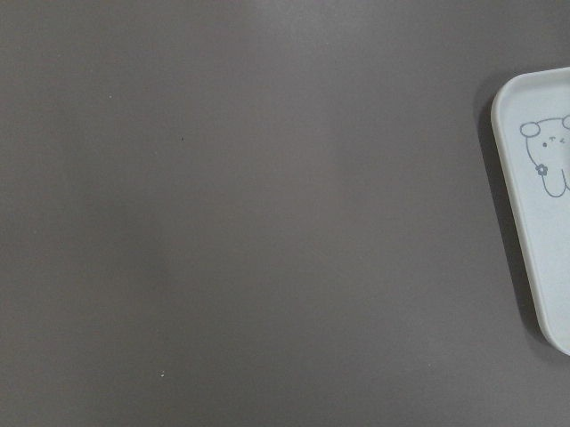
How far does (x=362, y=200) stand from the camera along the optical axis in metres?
0.300

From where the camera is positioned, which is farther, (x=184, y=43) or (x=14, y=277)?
(x=184, y=43)

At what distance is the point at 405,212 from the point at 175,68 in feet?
0.630

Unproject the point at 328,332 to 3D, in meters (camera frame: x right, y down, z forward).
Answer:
(0.030, 0.081, 0.288)

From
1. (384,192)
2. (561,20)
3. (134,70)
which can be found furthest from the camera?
(561,20)

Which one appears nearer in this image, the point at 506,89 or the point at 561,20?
the point at 506,89

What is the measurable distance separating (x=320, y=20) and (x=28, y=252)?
25.3 centimetres

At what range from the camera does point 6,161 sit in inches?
10.16

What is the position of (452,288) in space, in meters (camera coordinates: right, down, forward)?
(0.124, 0.054, 0.307)

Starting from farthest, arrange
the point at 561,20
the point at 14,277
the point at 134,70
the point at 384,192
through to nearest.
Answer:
the point at 561,20
the point at 384,192
the point at 134,70
the point at 14,277

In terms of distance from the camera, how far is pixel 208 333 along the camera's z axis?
27.3cm

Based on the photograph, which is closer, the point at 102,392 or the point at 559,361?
the point at 102,392

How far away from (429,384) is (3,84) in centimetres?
35.2

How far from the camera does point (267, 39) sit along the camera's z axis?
0.295m

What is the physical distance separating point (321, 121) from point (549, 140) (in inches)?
7.49

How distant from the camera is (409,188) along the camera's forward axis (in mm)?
307

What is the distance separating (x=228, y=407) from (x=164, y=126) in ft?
0.627

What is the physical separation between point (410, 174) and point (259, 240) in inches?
4.83

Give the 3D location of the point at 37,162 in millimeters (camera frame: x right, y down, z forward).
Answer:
(-156, -34, 261)

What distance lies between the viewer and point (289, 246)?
0.287 metres

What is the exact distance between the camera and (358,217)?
298 mm

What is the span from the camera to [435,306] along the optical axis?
30.4cm

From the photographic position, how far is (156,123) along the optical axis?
0.908ft
